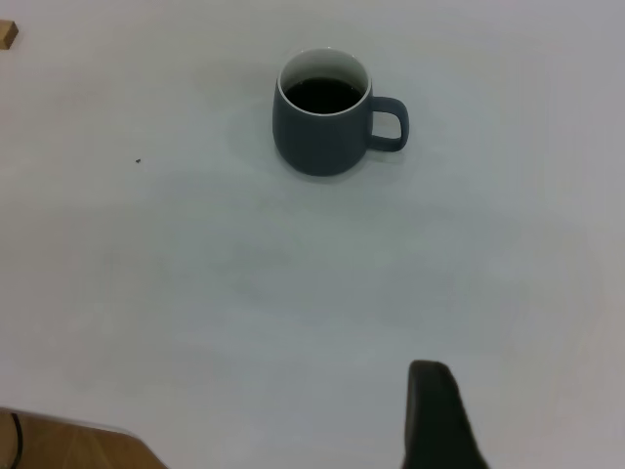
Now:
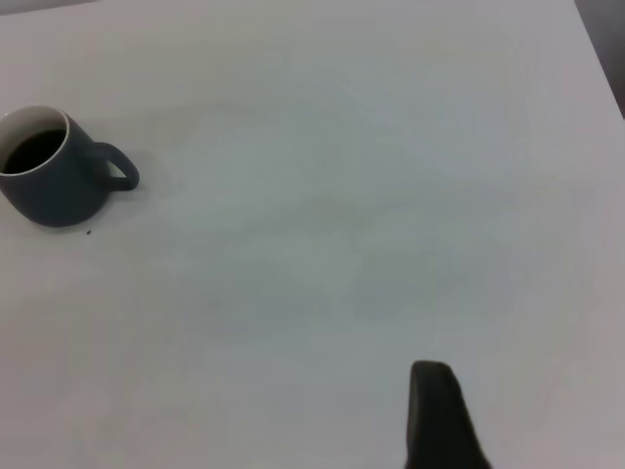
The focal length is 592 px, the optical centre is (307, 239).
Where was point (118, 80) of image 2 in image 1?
[201, 30]
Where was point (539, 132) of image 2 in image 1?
[599, 189]
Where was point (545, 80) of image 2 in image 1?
[616, 141]
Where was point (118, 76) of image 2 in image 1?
[202, 27]
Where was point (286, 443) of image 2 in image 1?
[281, 421]
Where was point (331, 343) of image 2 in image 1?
[347, 338]
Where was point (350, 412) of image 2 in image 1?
[350, 409]
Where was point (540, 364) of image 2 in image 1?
[546, 413]
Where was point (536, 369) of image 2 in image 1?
[541, 417]
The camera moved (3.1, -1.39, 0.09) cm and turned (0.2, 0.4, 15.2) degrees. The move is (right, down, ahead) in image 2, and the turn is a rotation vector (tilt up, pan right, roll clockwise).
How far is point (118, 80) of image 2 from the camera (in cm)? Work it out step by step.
In image 1: (201, 30)
Lens distortion: small
With the camera's turn undone = (201, 30) rotated by (-0.2, -0.4, -15.2) degrees = (146, 68)
Disparity in x = 146 - 118 = 28 px
Pixels from centre = 146 - 307 = -161 px
Depth = (focal length · move right - pixels from centre · move ahead) / disparity = (592 · 3.1 - (-161) · 0.09) / 28 = (1835.2 - (-14.49)) / 28 = 1849.69 / 28 = 66.1 cm
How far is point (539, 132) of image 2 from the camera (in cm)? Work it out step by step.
In image 1: (599, 189)
Lens distortion: small
With the camera's turn undone = (599, 189) rotated by (-0.2, -0.4, -15.2) degrees = (571, 117)
Disparity in x = 571 - 539 = 32 px
Pixels from centre = 571 - 307 = 264 px
Depth = (focal length · move right - pixels from centre · move ahead) / disparity = (592 · 3.1 - 264 · 0.09) / 32 = (1835.2 - 23.76) / 32 = 1811.44 / 32 = 56.6 cm
